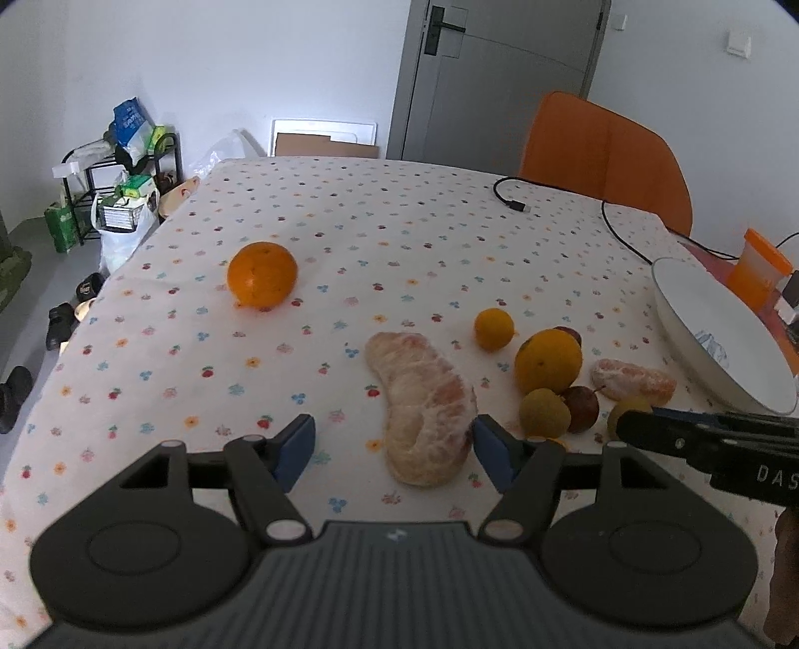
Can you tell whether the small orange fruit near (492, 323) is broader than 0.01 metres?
yes
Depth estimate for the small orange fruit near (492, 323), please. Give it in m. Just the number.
0.213
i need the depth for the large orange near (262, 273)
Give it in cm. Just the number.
20.2
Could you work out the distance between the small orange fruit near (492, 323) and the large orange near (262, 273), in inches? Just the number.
5.4
